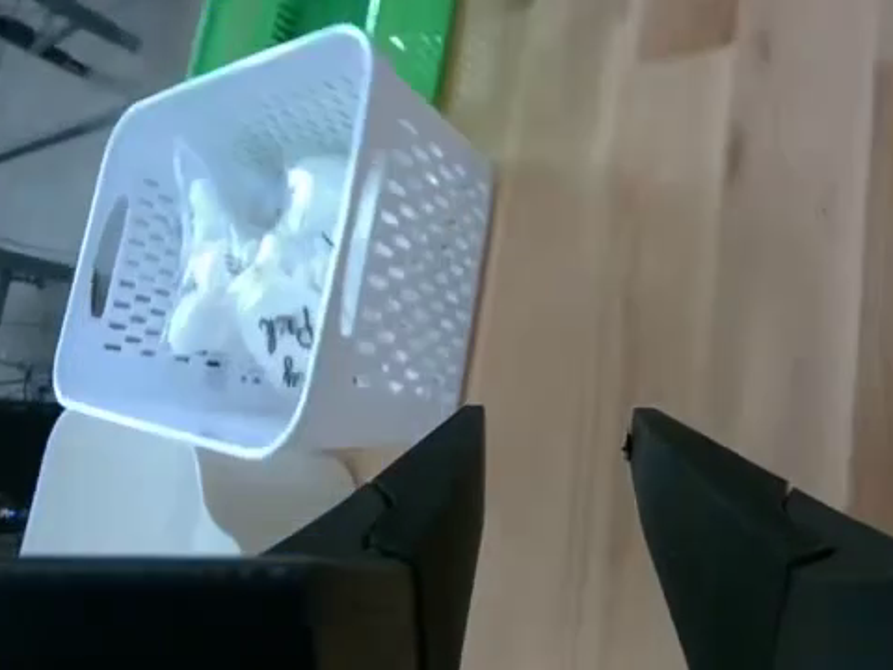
In the tool frame, the white perforated basket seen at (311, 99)'s up/down displacement from the approach line is 64 millimetres up.
Depth-wise, along the approach, the white perforated basket lies in front of the fingers by 173 millimetres.
Taken left-right from the claw, the white perforated basket is located 91 millimetres left.
